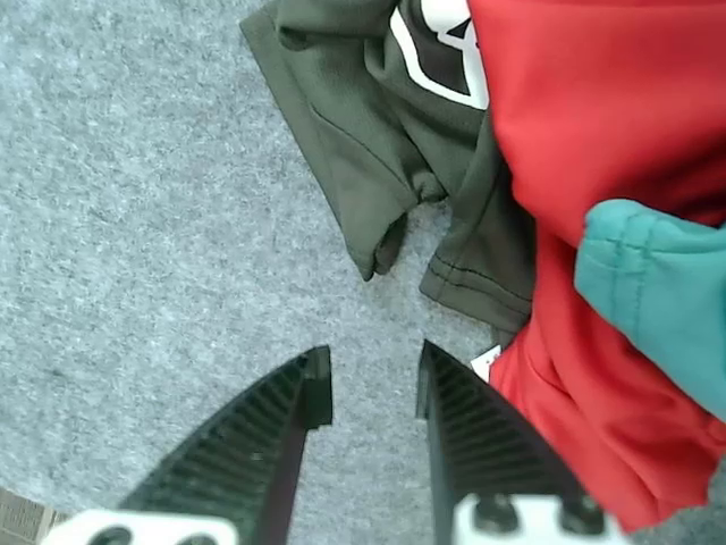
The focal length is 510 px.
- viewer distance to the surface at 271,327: 8.8 in
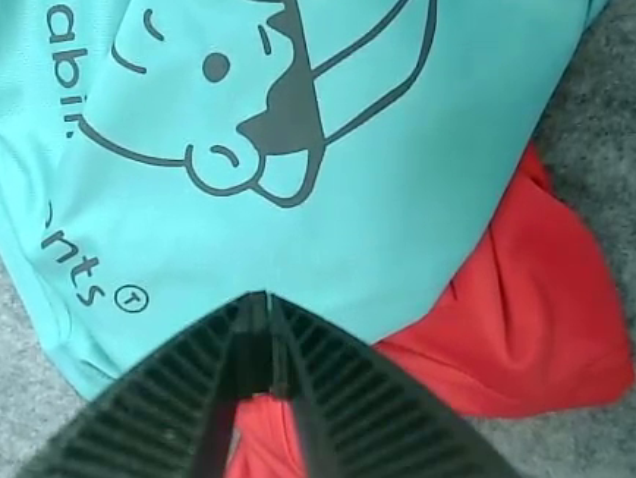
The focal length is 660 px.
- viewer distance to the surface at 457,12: 8.1 in
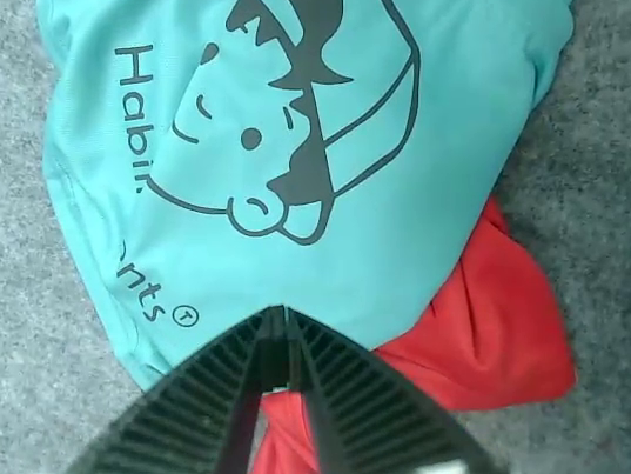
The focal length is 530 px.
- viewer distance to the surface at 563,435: 10.3 in
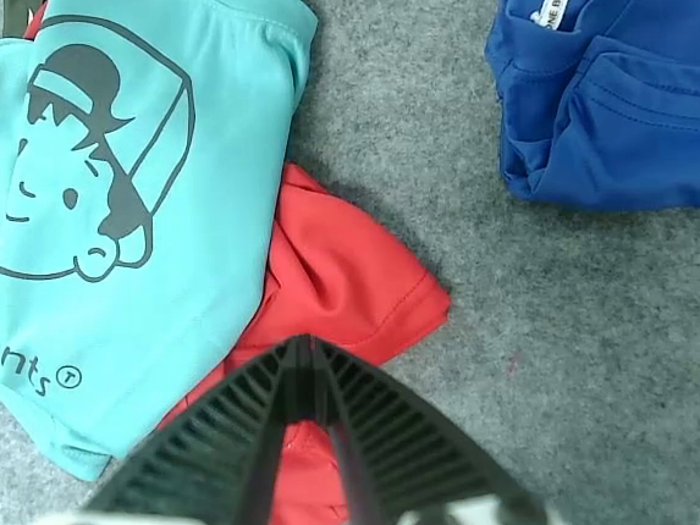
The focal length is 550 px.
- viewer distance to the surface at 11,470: 11.5 in
